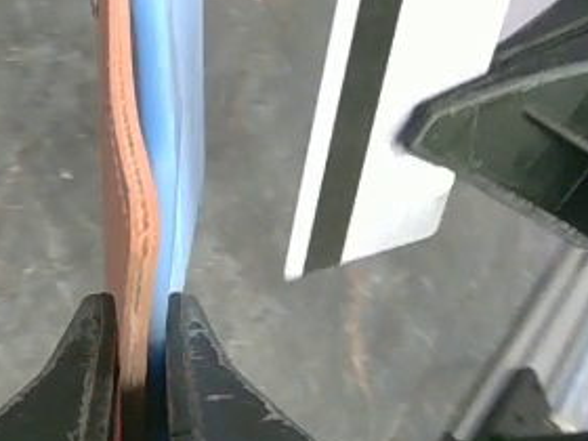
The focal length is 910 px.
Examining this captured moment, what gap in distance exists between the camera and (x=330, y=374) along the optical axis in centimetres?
45.6

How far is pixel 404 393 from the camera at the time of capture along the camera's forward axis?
50.8cm

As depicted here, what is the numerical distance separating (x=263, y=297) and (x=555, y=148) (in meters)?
0.196

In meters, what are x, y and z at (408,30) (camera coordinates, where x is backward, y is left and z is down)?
(-0.216, -0.026, -0.044)

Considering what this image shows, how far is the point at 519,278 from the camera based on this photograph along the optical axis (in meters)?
0.678

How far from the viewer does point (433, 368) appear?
1.777 feet

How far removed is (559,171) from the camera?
10.59 inches

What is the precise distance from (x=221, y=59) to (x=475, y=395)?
266mm

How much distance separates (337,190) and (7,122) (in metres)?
0.155

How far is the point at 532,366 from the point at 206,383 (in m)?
0.582

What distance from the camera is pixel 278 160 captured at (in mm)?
468

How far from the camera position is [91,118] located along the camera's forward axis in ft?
1.207

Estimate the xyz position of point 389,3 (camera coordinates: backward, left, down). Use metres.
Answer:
(-0.208, -0.020, -0.049)

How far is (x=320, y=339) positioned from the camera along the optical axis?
45.7cm

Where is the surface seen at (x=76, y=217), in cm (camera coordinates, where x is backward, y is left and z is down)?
(-34.5, 8.5, -0.1)

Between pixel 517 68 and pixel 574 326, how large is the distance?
528mm

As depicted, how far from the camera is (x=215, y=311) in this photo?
39.8 centimetres

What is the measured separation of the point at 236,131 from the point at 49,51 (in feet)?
0.378
